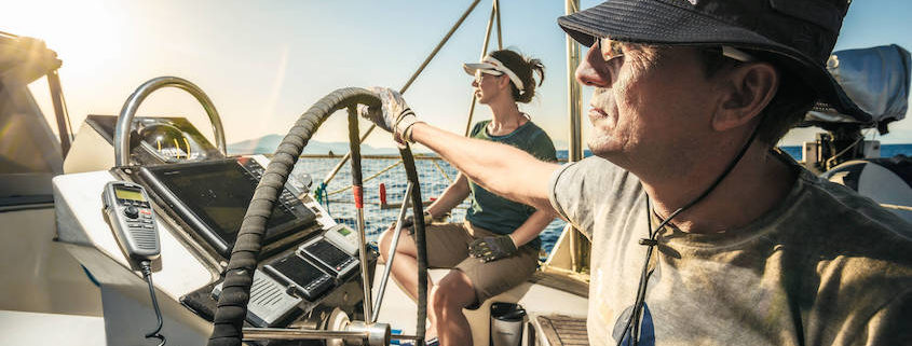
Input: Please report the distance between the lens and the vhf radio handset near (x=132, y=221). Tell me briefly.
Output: Approximately 0.77m.
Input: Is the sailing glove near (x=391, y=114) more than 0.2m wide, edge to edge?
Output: no
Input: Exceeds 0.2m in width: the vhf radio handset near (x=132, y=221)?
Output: no
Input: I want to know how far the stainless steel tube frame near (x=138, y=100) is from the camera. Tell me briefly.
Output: Roughly 1.03m from the viewpoint.
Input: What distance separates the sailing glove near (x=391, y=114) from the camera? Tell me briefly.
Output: About 1.04m.
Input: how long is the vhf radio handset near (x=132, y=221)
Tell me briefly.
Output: Roughly 0.15m.
